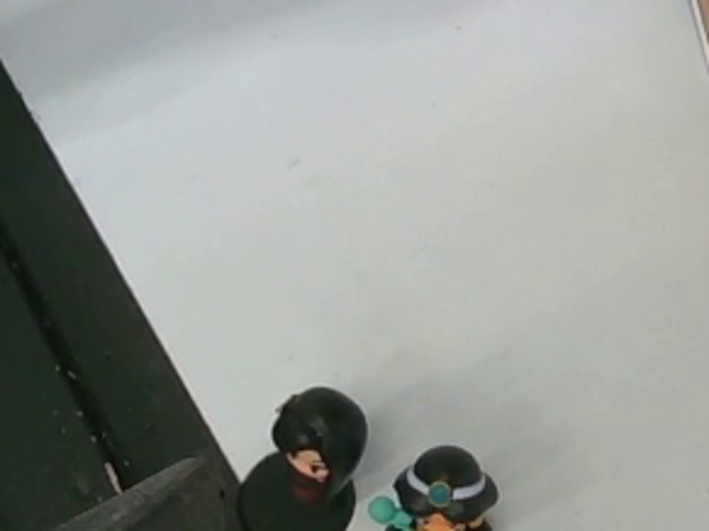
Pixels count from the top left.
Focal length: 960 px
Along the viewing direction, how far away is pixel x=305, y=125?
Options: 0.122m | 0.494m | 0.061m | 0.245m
0.494m
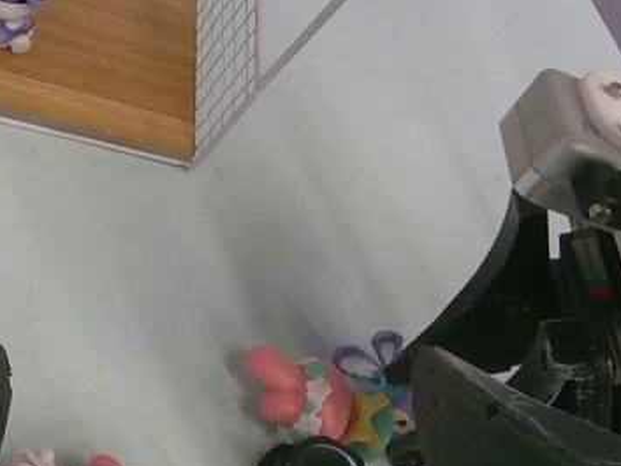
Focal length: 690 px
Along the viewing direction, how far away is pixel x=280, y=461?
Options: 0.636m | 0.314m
0.314m
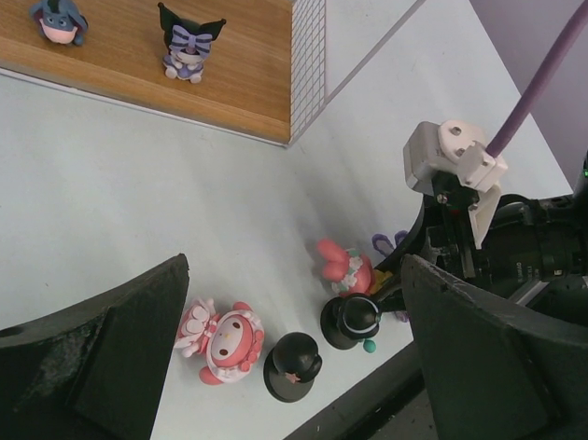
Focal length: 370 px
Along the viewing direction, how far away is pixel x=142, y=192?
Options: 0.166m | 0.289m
0.289m
